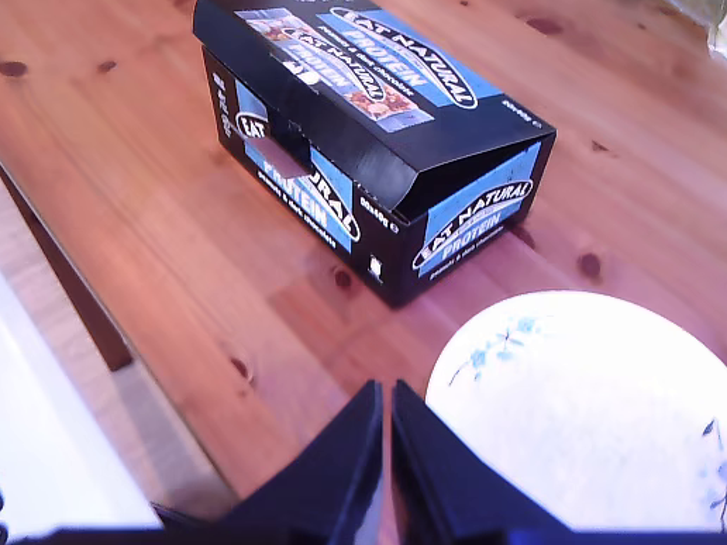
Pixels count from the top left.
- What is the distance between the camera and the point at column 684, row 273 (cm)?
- 47.8 cm
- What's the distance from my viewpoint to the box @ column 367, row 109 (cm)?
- 39.1 cm
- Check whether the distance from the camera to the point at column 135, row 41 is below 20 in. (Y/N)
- N
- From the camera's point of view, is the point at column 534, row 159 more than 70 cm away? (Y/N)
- N
